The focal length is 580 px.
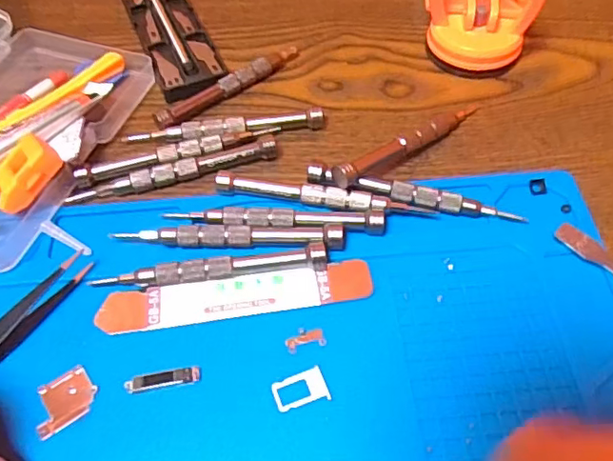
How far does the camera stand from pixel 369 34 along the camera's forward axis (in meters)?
0.358

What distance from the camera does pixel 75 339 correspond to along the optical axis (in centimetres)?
23.9

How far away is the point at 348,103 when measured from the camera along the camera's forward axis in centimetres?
32.2

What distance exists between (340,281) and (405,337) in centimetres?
3.7

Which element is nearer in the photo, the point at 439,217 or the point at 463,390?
the point at 463,390

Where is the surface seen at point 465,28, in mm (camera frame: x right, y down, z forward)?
(91, -116, 330)

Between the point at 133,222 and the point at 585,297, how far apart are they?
0.206 metres

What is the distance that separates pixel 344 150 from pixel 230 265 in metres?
0.095

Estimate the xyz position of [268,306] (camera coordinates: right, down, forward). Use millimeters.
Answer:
(-16, 32, 247)

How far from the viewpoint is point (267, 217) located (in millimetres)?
264

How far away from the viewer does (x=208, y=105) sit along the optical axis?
12.42 inches

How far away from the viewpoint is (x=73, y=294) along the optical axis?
9.85 inches

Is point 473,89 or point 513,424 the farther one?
point 473,89

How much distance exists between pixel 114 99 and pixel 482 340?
0.752ft

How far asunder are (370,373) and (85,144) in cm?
17.8

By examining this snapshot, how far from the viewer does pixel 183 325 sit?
0.243 meters

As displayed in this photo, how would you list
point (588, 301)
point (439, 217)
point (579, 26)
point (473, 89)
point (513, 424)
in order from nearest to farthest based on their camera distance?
point (513, 424) → point (588, 301) → point (439, 217) → point (473, 89) → point (579, 26)

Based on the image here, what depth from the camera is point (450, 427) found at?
217 mm

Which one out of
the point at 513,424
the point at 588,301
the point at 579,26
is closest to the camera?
the point at 513,424

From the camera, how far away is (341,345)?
23.8 cm

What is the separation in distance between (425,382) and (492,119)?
6.19 inches

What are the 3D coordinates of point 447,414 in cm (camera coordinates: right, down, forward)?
(5.4, 7.0, 22.0)

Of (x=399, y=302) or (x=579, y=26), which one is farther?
(x=579, y=26)
